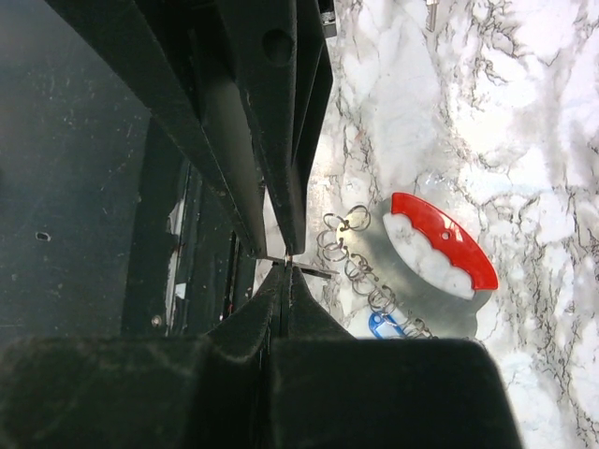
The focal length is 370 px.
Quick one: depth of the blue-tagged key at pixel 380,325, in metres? 0.328 m
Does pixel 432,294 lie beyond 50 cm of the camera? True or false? False
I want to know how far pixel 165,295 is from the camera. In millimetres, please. 392 mm
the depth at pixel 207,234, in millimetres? 390 mm
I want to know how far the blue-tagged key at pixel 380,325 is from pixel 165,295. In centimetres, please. 22.6 cm
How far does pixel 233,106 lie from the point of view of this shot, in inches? 5.4 in
